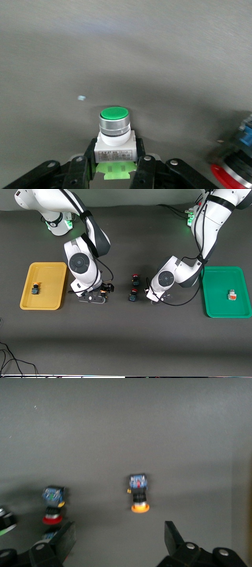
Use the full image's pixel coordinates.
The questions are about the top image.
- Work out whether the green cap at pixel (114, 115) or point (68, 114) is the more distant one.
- It's point (68, 114).
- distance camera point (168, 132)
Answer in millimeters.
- 159 mm.
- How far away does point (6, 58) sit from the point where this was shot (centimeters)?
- It's about 13.5 cm away.
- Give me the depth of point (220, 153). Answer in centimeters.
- Roughly 16.7 cm from the viewpoint.
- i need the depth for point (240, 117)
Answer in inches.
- It's 6.0 in away.
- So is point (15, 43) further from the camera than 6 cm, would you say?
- Yes.
